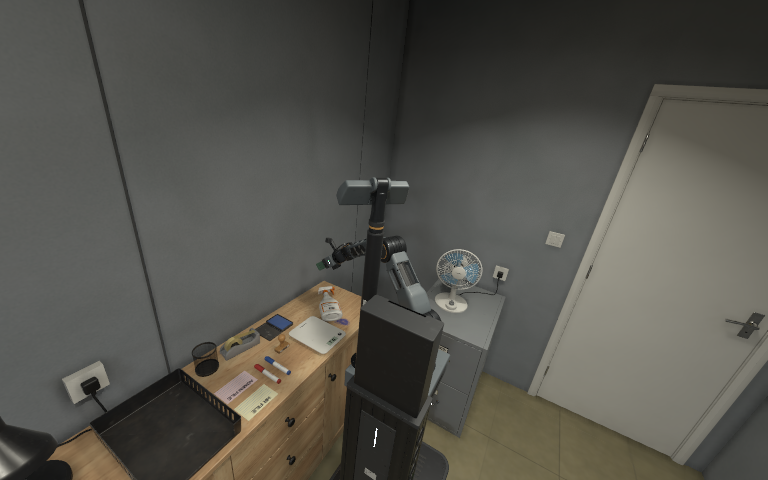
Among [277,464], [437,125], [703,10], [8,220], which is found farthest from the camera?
[437,125]

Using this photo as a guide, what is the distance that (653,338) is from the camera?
1.725 metres

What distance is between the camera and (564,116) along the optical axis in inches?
63.85

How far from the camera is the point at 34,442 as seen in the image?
544mm

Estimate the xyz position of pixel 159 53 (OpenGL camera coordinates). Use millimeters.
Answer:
(-629, 522, -834)

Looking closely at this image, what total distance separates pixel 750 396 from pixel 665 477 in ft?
2.166

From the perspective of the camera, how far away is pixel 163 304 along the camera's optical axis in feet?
3.412

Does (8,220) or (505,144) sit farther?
(505,144)

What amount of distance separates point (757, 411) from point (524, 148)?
185.5cm

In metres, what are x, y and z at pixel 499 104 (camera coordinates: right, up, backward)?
(0.681, 0.799, -1.757)

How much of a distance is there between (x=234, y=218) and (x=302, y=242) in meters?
0.444

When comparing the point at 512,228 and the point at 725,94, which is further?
the point at 512,228

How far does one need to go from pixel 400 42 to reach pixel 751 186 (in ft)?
6.339

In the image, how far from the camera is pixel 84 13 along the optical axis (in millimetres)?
696

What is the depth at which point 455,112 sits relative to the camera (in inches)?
74.39

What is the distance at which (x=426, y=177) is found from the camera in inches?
83.15

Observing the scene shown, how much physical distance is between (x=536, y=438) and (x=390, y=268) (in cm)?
167.6

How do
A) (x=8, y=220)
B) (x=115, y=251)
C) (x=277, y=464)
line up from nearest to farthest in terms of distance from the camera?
(x=8, y=220) → (x=115, y=251) → (x=277, y=464)

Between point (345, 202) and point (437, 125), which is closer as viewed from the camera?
point (345, 202)

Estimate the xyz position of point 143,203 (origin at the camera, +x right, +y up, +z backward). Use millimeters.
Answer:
(-728, 111, -902)

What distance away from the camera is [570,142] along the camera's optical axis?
1.643 m

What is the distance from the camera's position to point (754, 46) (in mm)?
1239

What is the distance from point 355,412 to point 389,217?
5.173 ft
